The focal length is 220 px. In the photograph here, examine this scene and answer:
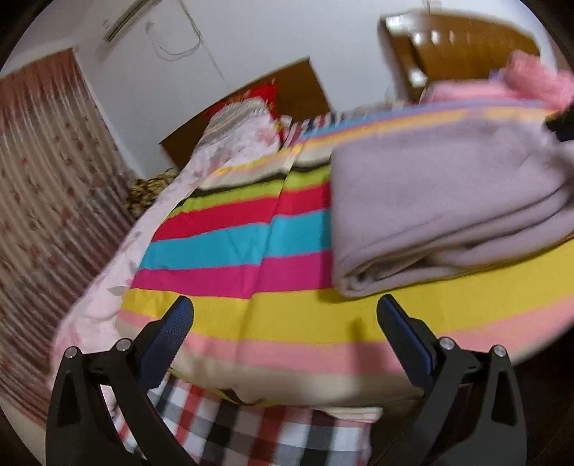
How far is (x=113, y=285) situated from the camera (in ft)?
1.583

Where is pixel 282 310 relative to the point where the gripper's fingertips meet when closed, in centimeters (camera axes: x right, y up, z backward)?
(-0.2, -2.2, -3.3)

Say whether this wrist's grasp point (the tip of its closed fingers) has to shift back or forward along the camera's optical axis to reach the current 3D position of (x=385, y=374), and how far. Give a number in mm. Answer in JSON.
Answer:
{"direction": "back", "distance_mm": 35}

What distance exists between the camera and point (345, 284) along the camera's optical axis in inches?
5.31

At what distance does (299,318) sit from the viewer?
0.498ft

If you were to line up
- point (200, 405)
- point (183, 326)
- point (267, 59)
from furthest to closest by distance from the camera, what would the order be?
point (267, 59)
point (200, 405)
point (183, 326)

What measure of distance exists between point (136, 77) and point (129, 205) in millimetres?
1217

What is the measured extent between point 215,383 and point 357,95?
1713mm

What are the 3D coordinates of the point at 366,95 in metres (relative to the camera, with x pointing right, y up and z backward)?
(0.583, 1.019, -1.281)

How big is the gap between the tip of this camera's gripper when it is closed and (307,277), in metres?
0.049

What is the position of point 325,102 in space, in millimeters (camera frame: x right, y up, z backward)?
(285, 954, -1354)

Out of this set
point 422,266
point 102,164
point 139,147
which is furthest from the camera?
point 139,147

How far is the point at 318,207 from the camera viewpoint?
24.0cm

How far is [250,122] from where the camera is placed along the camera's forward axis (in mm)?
1092

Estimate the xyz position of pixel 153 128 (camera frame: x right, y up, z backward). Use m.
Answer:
(-1.219, 1.003, -1.601)

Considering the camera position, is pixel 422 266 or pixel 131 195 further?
pixel 131 195

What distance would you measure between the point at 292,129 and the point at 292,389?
4.874 ft

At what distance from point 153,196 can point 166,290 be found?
1613 millimetres

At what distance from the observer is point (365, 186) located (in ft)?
0.558

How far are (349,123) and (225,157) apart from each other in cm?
85.8

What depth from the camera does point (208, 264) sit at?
0.260m

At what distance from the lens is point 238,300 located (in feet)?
0.662

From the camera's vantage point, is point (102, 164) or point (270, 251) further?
point (102, 164)

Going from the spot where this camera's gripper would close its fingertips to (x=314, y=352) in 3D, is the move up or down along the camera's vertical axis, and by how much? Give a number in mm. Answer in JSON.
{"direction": "down", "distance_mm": 39}

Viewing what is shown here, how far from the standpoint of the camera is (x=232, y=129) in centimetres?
115.5

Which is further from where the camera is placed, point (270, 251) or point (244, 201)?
point (244, 201)

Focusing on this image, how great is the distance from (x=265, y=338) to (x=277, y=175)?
26.5cm
